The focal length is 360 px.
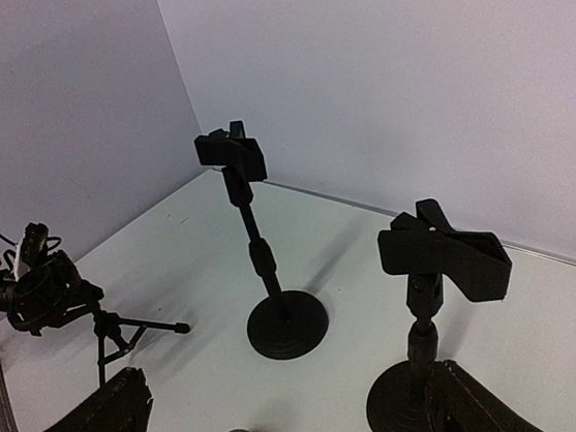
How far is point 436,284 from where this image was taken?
211mm

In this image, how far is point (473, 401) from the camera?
0.069 m

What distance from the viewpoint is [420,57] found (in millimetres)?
440

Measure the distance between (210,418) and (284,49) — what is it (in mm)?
591

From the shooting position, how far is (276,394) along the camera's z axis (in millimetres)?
386

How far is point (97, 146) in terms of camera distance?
73.5 cm

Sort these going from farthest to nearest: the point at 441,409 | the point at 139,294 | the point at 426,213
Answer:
1. the point at 139,294
2. the point at 426,213
3. the point at 441,409

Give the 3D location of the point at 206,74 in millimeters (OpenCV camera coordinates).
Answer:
(-193, -332, 780)

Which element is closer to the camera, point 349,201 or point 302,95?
point 302,95

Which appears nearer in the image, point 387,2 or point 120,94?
point 387,2

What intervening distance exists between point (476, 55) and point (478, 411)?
453mm

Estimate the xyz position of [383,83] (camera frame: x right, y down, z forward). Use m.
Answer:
(0.146, -0.203, 0.506)

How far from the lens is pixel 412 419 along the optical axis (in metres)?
0.306

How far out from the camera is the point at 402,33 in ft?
1.428

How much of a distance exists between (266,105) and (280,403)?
0.559m

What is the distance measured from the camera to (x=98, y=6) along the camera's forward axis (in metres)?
0.636

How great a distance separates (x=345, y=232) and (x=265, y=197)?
0.228 metres

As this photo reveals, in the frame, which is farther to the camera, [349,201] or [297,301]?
[349,201]

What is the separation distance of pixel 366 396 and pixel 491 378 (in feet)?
0.473

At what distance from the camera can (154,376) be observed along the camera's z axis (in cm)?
43.9

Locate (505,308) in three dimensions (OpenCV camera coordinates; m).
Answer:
(0.280, 0.121, 0.390)

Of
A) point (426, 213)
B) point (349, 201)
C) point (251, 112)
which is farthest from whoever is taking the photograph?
point (251, 112)

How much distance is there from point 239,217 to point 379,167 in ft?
0.972
